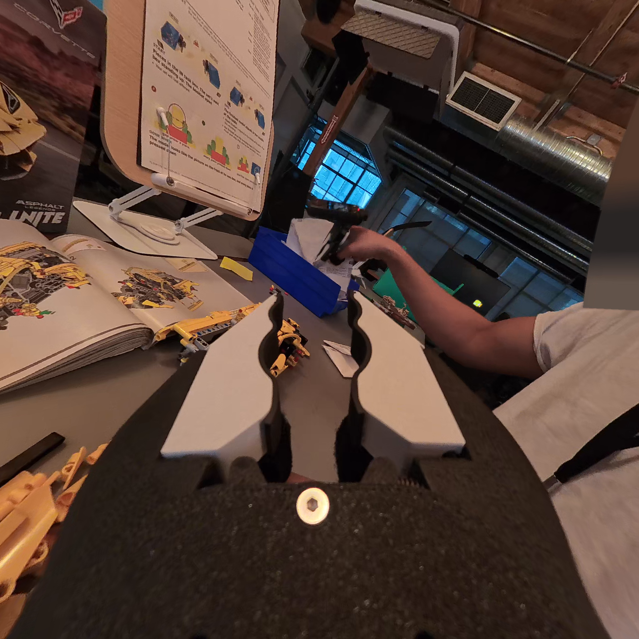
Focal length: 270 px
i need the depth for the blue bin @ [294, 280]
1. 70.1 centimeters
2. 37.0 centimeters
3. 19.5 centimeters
1
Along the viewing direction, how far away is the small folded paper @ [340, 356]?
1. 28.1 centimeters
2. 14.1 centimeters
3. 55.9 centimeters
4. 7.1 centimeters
3
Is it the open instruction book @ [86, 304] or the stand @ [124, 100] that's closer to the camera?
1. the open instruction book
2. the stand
1
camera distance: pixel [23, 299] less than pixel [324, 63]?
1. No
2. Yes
2
